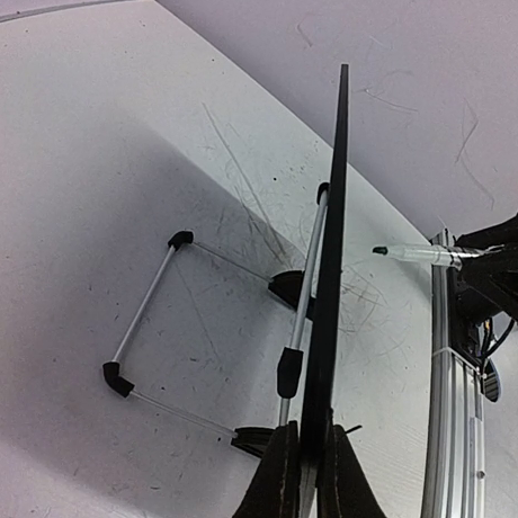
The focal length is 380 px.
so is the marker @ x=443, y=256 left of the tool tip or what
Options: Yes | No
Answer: No
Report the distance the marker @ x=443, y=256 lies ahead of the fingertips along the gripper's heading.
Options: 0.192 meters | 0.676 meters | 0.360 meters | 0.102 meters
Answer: 0.102 meters
